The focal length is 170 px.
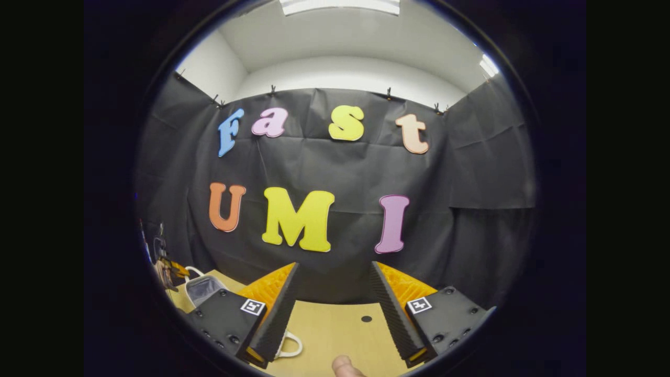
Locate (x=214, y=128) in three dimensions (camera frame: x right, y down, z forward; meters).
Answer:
(-0.888, -0.648, 0.941)

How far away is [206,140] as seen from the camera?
940mm

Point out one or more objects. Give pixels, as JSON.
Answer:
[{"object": "lifted lid", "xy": [202, 288]}]

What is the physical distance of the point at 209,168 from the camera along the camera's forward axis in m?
0.93

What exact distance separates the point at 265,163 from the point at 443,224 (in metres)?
1.06

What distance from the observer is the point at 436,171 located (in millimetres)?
834

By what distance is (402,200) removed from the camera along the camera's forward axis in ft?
2.57

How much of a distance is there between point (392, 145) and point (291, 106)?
640 mm

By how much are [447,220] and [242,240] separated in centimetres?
118.2

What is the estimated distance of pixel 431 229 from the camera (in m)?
0.81

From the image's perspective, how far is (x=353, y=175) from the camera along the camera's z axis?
797 mm

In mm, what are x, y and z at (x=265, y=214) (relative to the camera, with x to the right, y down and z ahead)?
(-343, 59, 836)

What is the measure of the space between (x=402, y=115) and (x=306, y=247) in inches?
39.12

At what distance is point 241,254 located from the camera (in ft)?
2.82

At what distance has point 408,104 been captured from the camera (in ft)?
2.79
